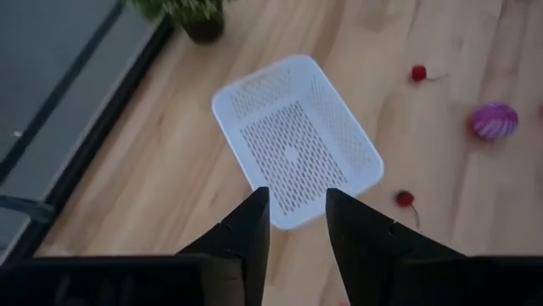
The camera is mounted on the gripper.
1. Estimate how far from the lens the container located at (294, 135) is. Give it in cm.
Maybe 41.4 cm.
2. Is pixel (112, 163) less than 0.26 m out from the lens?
No.
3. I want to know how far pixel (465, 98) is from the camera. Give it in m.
About 0.429 m.
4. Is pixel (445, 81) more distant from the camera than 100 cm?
No.
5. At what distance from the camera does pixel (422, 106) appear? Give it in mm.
Approximately 426 mm.
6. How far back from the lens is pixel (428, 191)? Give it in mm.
386 mm.
